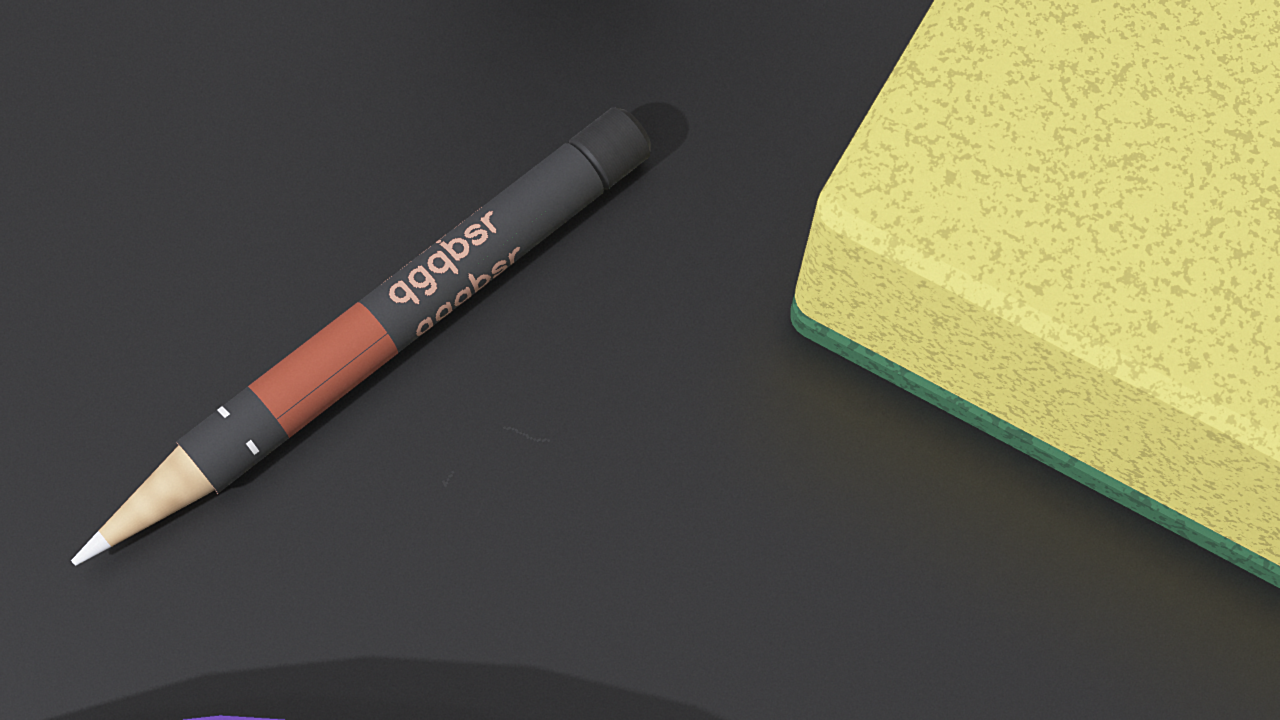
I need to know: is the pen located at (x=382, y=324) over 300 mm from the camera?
no
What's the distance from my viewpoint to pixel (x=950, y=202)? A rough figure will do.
218 mm
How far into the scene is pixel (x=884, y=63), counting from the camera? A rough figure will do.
267 mm
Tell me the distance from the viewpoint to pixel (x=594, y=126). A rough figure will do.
254 mm
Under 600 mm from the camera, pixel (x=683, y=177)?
yes
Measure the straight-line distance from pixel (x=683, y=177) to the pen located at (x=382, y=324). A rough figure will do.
48 mm
